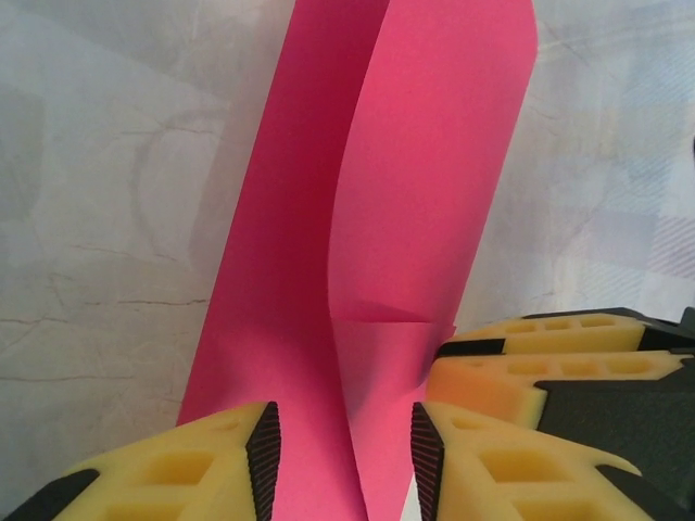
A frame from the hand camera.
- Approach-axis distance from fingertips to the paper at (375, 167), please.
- about 1.7 in
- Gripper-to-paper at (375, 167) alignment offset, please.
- right by 0.3 in and up by 1.8 in
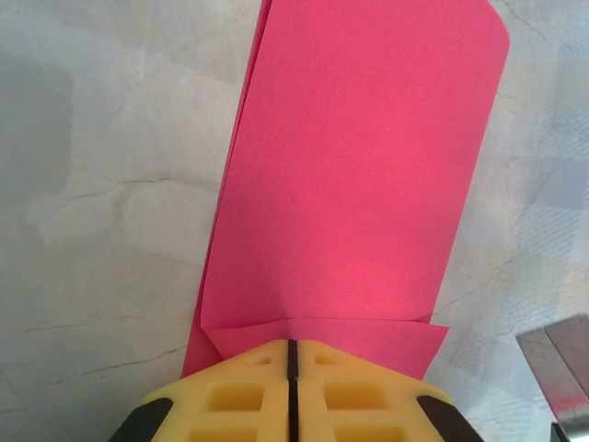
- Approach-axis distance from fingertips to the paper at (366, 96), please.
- about 1.3 in
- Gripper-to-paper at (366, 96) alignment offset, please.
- right by 0.8 in and up by 2.4 in
